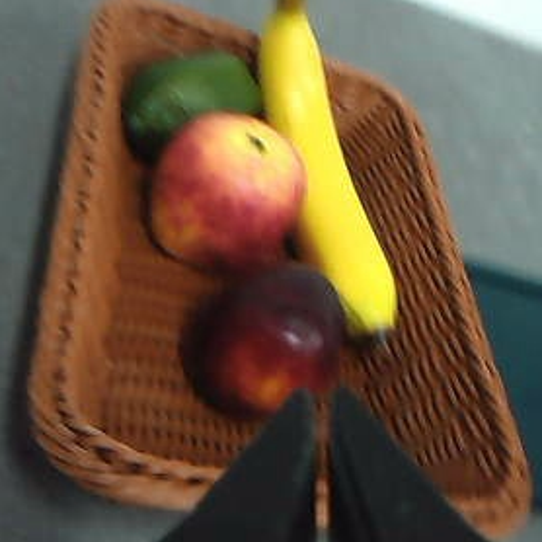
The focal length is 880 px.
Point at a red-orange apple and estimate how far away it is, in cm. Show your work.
Location: (227, 180)
Endpoints: (201, 266), (250, 118)
Size in the image = √((250 − 201)² + (266 − 118)²) = 156 px
True size ≈ 7.2 cm
Depth = focal length × true size / size in the image = 880 × 7.2 / 156 = 40.6 cm
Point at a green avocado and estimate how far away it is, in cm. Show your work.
Location: (172, 92)
Endpoints: (125, 123), (249, 70)
Size in the image = √((249 − 125)² + (123 − 70)²) = 135 px
True size ≈ 7.2 cm
Depth = focal length × true size / size in the image = 880 × 7.2 / 135 = 46.9 cm
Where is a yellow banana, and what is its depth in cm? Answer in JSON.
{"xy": [336, 238], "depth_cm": 42.5}
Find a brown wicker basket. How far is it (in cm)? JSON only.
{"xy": [119, 416], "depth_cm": 34.9}
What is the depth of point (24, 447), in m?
0.332
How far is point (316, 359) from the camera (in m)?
0.347
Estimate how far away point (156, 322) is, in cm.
39.0
